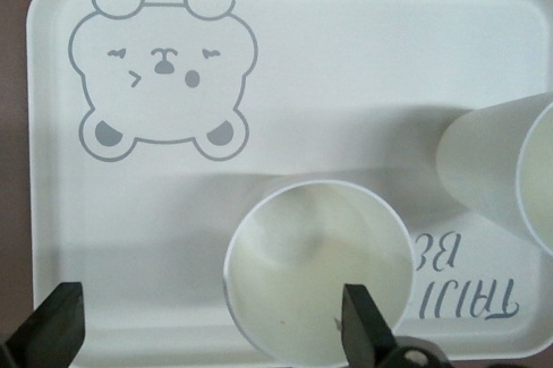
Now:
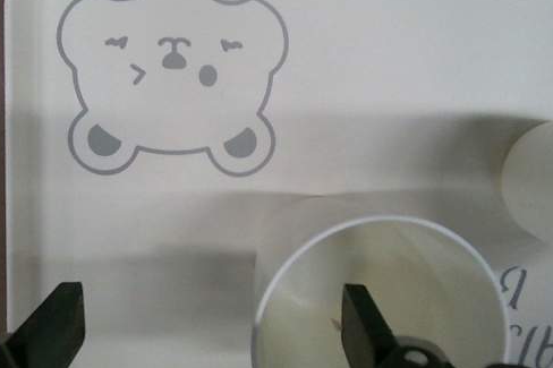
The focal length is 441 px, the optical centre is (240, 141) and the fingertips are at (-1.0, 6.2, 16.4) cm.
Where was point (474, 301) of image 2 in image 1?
[405, 263]
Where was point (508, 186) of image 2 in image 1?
[441, 164]
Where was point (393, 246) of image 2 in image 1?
[346, 216]
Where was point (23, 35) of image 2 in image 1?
[41, 49]
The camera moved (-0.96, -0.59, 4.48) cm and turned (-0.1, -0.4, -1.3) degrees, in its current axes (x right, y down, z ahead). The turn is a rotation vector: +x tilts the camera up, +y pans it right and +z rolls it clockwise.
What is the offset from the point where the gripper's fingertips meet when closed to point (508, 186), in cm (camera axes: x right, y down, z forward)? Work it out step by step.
Match in image 1: (441, 164)
Lens distortion: small
With the camera's turn undone = (441, 164) rotated by (0.1, 0.4, 1.3) degrees = (444, 168)
Disparity in x = 444 - 508 = -64 px
Pixels from centre = 444 - 240 = 204 px
Depth = (focal length * move right - pixels from centre * move ahead) / disparity = (441 * (-0.96) - 204 * 4.48) / (-64) = (-423.36 - 913.92) / (-64) = -1337.28 / (-64) = 20.9 cm
Right of the camera = (x - centre x) * depth / focal length = (508 - 240) * 20.9 / 441 = 12.7 cm
Down from the camera = (y - centre y) * depth / focal length = (186 - 141) * 20.9 / 441 = 2.1 cm
From the fingertips = (right, down, depth) - fingertips = (12.7, 2.1, 20.9) - (-1.0, 6.2, 16.4) = (13.7, -4.1, 4.5) cm
Between the fingers? no
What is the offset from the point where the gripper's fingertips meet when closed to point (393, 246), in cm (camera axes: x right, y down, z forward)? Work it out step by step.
Match in image 1: (346, 216)
Lens distortion: small
With the camera's turn undone = (346, 216) rotated by (0.1, 0.4, 1.3) degrees = (348, 218)
Disparity in x = 348 - 393 = -45 px
Pixels from centre = 348 - 240 = 108 px
Depth = (focal length * move right - pixels from centre * move ahead) / disparity = (441 * (-0.96) - 108 * 4.48) / (-45) = (-423.36 - 483.84) / (-45) = -907.2 / (-45) = 20.2 cm
Right of the camera = (x - centre x) * depth / focal length = (393 - 240) * 20.2 / 441 = 7.0 cm
Down from the camera = (y - centre y) * depth / focal length = (246 - 141) * 20.2 / 441 = 4.8 cm
From the fingertips = (right, down, depth) - fingertips = (7.0, 4.8, 20.2) - (-1.0, 6.2, 16.4) = (8.0, -1.4, 3.8) cm
Between the fingers? no
